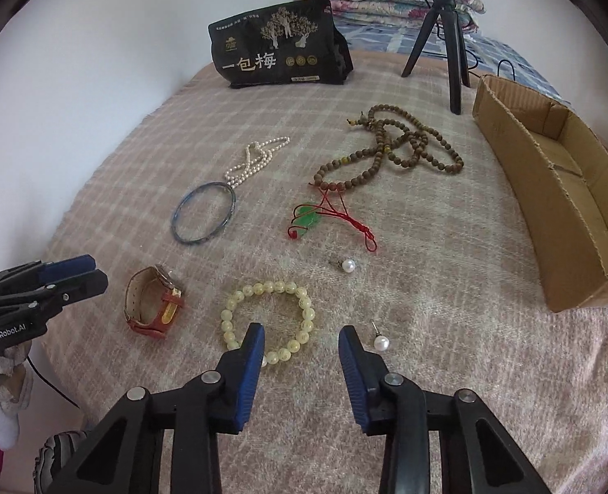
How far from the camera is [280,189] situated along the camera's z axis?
215 millimetres

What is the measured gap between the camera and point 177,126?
13.96 inches

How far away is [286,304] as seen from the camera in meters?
0.16

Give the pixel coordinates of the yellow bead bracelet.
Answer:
[267,322]

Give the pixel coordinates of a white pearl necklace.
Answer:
(255, 157)

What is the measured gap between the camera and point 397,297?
0.15m

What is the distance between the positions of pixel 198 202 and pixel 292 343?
166 mm

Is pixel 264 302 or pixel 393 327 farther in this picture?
pixel 264 302

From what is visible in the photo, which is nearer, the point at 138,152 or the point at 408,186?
the point at 408,186

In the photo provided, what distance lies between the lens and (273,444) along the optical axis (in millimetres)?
113

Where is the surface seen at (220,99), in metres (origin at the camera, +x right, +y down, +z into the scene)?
(-0.143, -0.262, 0.375)

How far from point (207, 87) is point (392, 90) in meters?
0.39

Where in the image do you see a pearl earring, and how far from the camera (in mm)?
[380,342], 132 mm

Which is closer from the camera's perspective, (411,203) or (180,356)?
(180,356)

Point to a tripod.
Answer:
[448,39]

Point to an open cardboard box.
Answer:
[543, 175]

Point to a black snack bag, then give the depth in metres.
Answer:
(275, 48), 0.313 metres

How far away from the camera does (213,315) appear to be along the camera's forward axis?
165 mm

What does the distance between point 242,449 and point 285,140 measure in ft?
0.91

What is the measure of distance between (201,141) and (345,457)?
14.19 inches

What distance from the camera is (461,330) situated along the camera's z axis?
0.13m

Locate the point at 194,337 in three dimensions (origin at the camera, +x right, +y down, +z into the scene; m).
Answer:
(-0.077, 0.063, 0.158)

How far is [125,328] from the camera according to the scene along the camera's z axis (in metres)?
0.17
